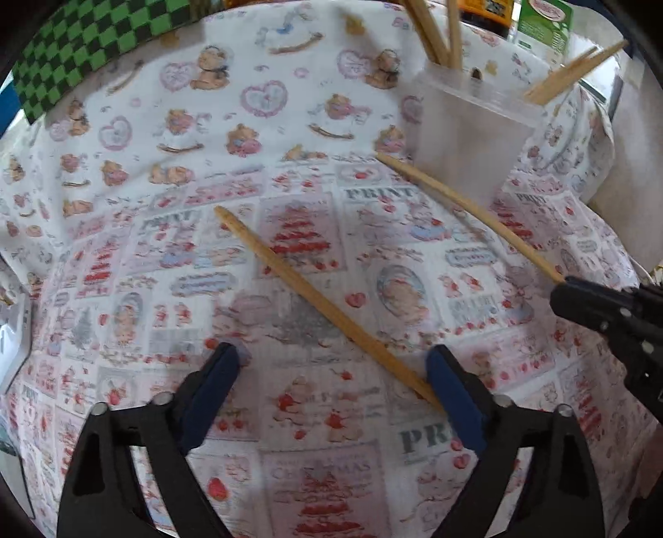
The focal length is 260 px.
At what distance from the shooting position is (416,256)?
0.151 m

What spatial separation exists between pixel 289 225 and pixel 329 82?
0.118m

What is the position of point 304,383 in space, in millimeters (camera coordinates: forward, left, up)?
(111, 12, -50)

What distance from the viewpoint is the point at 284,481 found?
8.4 cm

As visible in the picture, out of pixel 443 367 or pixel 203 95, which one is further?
pixel 203 95

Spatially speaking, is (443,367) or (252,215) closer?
(443,367)

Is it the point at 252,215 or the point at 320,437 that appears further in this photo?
the point at 252,215

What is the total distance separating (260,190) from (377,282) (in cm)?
11.7

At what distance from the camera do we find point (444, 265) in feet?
0.484

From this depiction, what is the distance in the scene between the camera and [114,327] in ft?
0.400

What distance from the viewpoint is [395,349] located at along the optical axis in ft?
0.392

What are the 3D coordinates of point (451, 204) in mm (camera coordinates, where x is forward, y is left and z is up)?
(180, -97, 58)

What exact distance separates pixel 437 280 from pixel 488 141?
0.096m

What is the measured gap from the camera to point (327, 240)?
15.8cm

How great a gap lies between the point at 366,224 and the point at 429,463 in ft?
0.477

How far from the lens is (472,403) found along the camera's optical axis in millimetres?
66

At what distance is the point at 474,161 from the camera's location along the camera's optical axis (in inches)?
5.41

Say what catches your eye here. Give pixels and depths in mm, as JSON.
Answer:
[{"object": "cloth-covered counter", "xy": [124, 174], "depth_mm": 165}]
